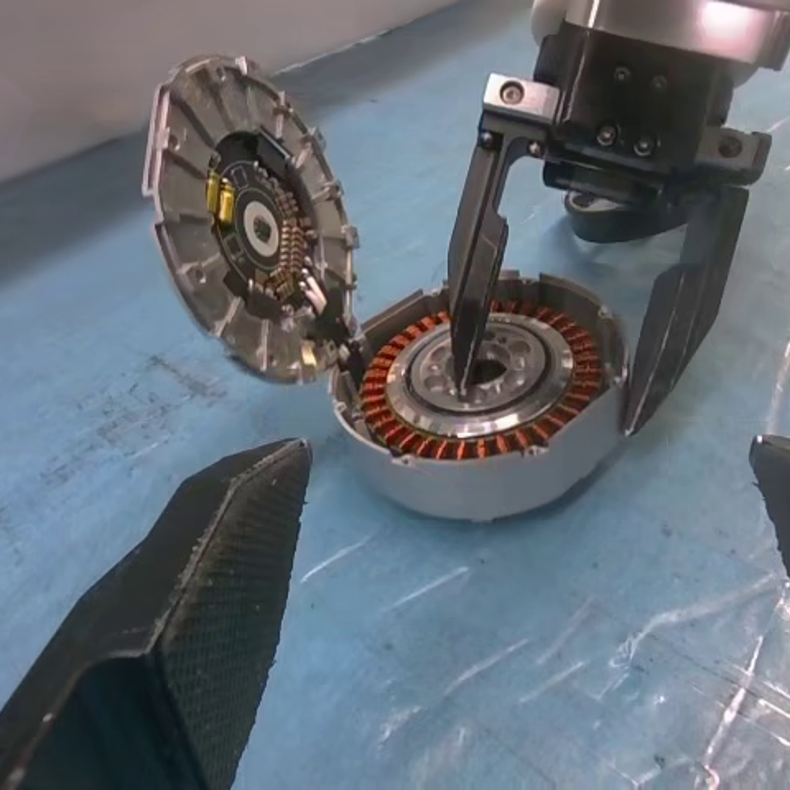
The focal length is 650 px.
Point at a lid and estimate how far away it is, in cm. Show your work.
Location: (250, 218)
Edge pixels: (195, 58), (306, 380)
Apparent size = sqrt((306 - 195)^2 + (380 - 58)^2) = 341 px
True size ≈ 9.0 cm
Distance = focal length * true size / apparent size = 650 * 9.0 / 341 = 17.2 cm
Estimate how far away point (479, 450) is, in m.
0.18
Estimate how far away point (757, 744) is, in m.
0.14
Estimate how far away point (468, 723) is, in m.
0.15
